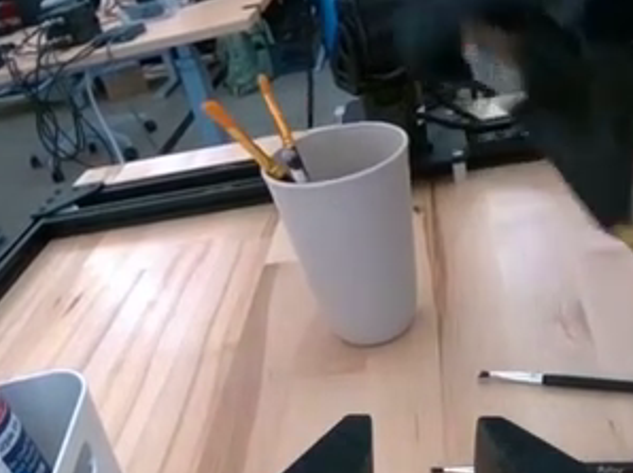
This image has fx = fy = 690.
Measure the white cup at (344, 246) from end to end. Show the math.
Physical size ≈ 13.2 cm
Edge pixels: (333, 127), (353, 342)
Size in the image = √((353 - 333)² + (342 - 127)²) = 216 px
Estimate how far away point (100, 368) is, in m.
0.48
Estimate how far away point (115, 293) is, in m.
0.57
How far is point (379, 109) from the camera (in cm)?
59.9
